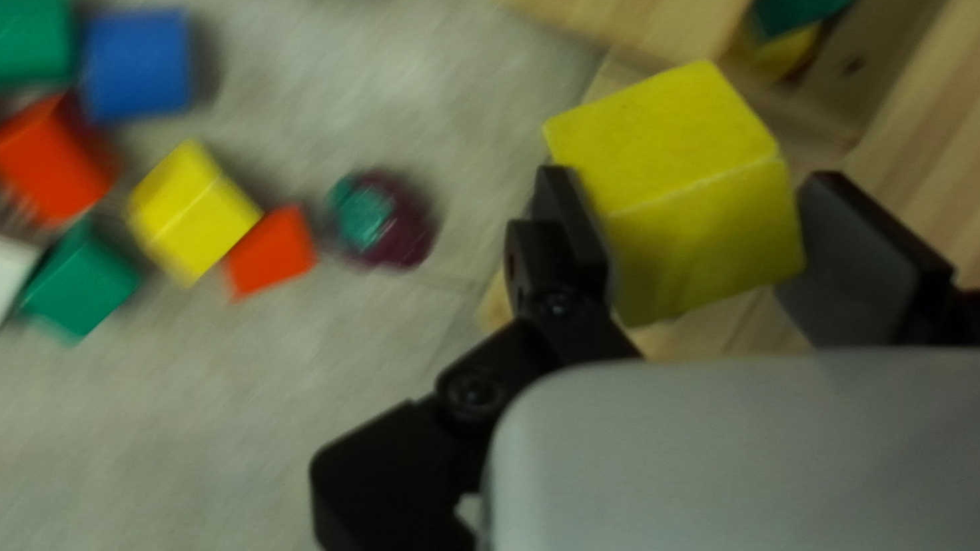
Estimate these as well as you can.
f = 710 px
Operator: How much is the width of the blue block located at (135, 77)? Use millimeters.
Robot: 41 mm.
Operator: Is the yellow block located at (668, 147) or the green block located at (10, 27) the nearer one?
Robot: The yellow block.
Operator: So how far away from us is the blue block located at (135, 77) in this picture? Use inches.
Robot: 11.3 in.
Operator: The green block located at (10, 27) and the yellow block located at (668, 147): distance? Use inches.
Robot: 9.2 in.
